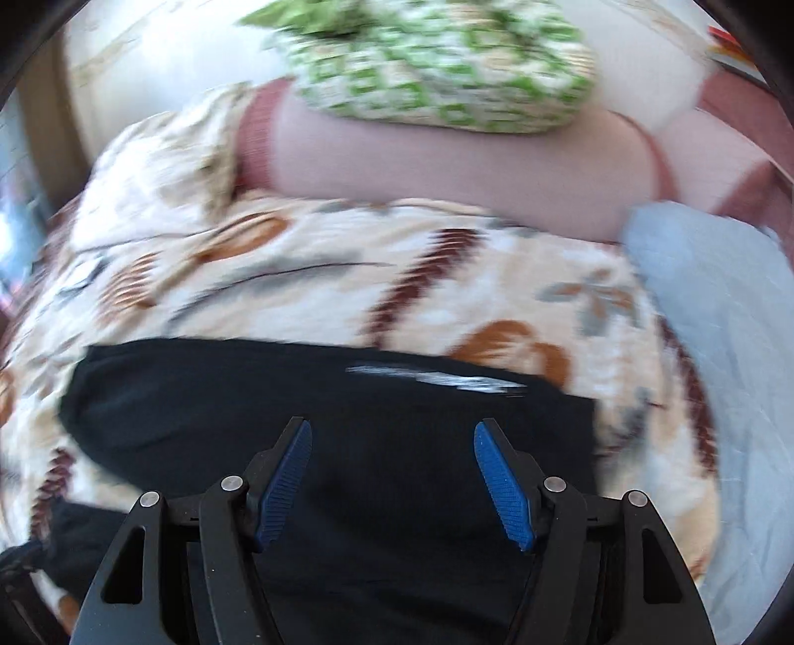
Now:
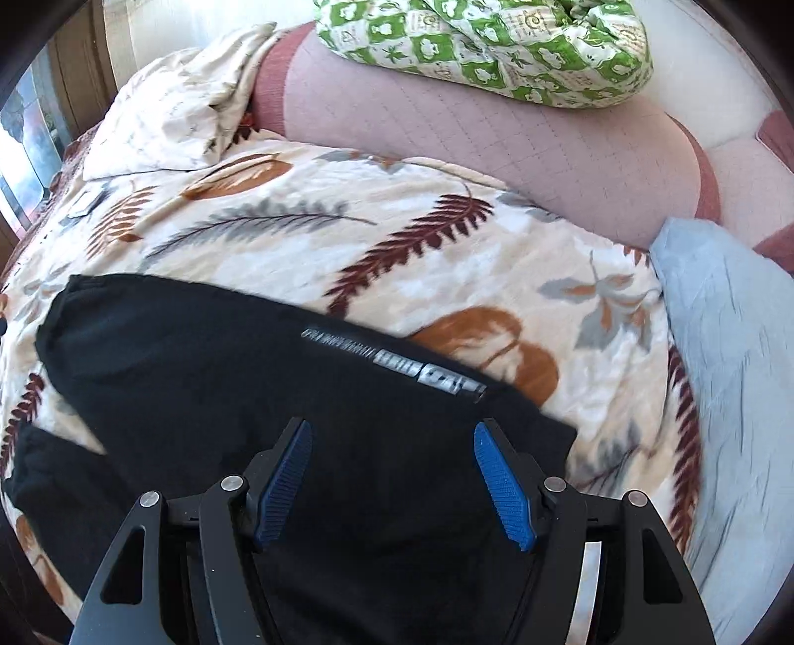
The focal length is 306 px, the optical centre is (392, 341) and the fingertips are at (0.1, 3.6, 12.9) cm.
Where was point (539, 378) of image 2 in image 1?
[556, 368]
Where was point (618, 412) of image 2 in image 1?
[626, 382]
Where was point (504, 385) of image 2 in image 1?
[532, 377]
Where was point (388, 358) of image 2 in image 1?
[434, 376]
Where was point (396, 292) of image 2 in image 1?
[424, 322]
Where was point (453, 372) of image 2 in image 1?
[485, 377]
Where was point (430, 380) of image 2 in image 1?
[468, 385]
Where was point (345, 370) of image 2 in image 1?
[390, 394]
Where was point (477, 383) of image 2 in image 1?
[510, 381]
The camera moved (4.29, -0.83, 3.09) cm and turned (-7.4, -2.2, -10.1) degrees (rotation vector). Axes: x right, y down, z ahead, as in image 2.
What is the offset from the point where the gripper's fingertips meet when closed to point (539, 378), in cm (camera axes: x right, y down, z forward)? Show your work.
Same point in image 1: (556, 368)
Lens distortion: too large to triangulate
Depth ≈ 22.2 cm
Right of the camera ≈ 11.7 cm
Down from the camera ≈ 2.9 cm
From the fingertips = (right, down, depth) − fingertips = (11.7, 2.9, 22.2) − (0.1, 3.6, 12.9) = (11.6, -0.7, 9.3) cm
If I closed now, would that point be between the fingertips? no
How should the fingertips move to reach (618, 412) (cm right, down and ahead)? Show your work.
Same point in image 1: (626, 382)
Lens distortion: too large to triangulate
Depth ≈ 20.3 cm
Right of the camera ≈ 19.2 cm
Down from the camera ≈ 6.0 cm
From the fingertips = (right, down, depth) − fingertips = (19.2, 6.0, 20.3) − (0.1, 3.6, 12.9) = (19.1, 2.4, 7.4) cm
If I closed now, would that point be between the fingertips? no
